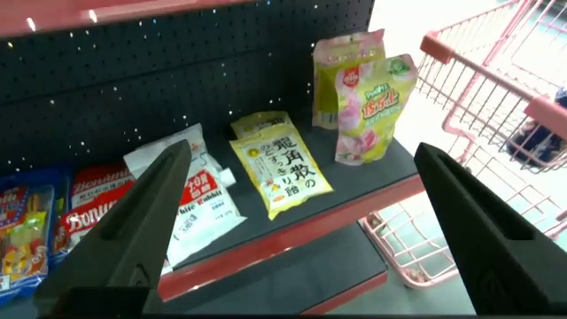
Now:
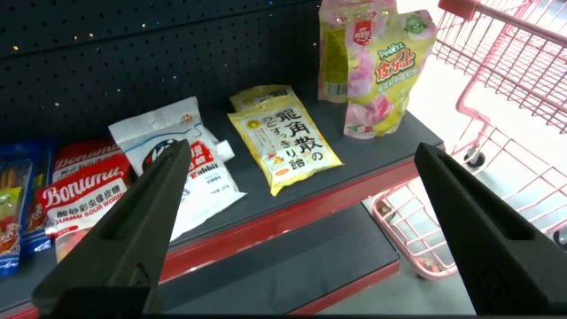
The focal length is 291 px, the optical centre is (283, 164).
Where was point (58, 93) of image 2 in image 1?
[77, 124]
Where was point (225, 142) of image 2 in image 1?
[227, 169]
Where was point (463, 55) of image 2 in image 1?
[441, 94]
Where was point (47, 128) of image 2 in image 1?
[66, 155]
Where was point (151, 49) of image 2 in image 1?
[162, 85]
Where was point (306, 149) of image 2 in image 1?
[301, 176]
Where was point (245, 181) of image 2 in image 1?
[246, 205]
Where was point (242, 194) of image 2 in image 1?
[243, 218]
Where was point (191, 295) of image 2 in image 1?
[193, 304]
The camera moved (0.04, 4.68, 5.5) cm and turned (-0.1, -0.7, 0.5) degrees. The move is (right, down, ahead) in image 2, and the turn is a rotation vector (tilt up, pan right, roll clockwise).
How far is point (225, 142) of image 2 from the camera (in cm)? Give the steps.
Match in image 1: (227, 169)
Lens distortion: small
With the camera's turn undone = (227, 169) rotated by (0.1, 0.7, -0.5) degrees = (231, 169)
Parallax in y = 169 - 142 = 27 px
Pixels from centre = 169 - 164 = 5 px
Depth = (focal length * move down - pixels from centre * move ahead) / parallax = (291 * 4.68 - 5 * 5.5) / 27 = (1361.88 - 27.5) / 27 = 1334.38 / 27 = 49.4 cm
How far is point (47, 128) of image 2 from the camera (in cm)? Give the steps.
Match in image 1: (66, 155)
Lens distortion: small
With the camera's turn undone = (66, 155) rotated by (0.1, 0.7, -0.5) degrees = (71, 156)
Parallax in y = 156 - 128 = 28 px
Pixels from centre = 156 - 164 = -8 px
Depth = (focal length * move down - pixels from centre * move ahead) / parallax = (291 * 4.68 - (-8) * 5.5) / 28 = (1361.88 - (-44)) / 28 = 1405.88 / 28 = 50.2 cm
